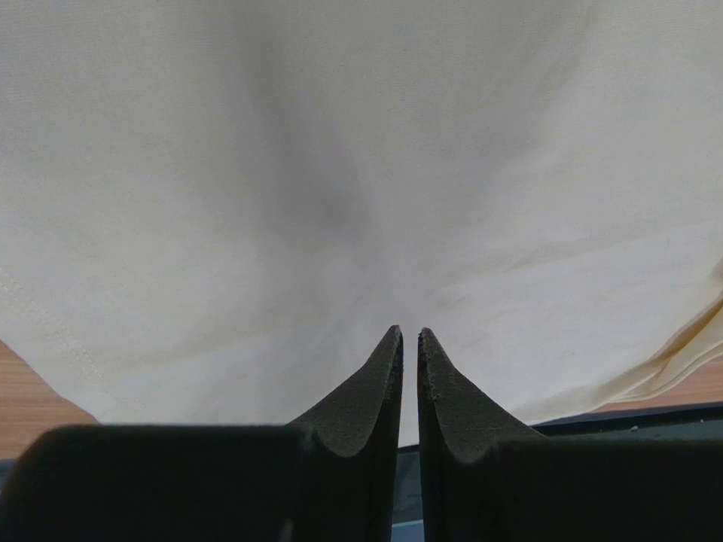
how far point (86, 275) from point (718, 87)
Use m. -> I get 0.224 m.
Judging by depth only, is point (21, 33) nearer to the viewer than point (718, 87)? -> Yes.
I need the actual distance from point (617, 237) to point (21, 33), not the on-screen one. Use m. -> 0.207 m or so.
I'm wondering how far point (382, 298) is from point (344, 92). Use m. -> I get 0.090 m.
